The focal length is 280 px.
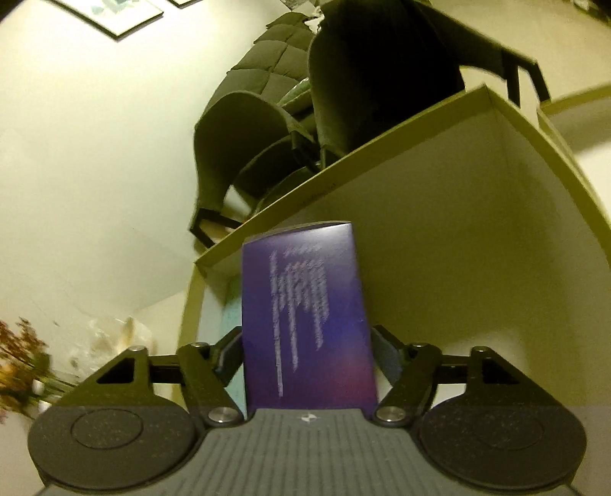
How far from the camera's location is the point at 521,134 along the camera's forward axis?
0.09 metres

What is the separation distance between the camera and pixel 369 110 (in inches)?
24.08

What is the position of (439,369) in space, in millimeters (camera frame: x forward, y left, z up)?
(77, -40, -32)

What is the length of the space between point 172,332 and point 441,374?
47.9cm

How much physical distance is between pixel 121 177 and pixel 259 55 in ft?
3.94

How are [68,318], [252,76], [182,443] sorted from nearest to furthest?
[182,443] < [68,318] < [252,76]

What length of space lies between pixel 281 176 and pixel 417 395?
1071 mm

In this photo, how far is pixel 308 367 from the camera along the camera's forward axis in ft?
0.37

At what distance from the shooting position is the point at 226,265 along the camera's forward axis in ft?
0.71

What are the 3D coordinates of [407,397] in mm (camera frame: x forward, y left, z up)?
(65, -25, -34)

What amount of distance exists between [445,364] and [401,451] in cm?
4.0

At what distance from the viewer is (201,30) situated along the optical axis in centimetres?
125.9

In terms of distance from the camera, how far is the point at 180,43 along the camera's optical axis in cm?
110.9

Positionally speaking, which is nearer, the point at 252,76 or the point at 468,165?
the point at 468,165

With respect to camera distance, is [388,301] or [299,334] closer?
[299,334]

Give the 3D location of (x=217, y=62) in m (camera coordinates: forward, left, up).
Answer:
(1.315, 0.538, 1.203)

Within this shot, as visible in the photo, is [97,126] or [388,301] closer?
[388,301]

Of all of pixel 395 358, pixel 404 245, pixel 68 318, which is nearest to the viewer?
pixel 395 358

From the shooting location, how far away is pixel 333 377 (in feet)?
0.36

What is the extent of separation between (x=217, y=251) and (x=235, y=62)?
183.9 centimetres

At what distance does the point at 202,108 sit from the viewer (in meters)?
1.15

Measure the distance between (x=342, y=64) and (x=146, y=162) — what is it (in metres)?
0.75

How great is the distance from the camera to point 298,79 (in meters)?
1.36
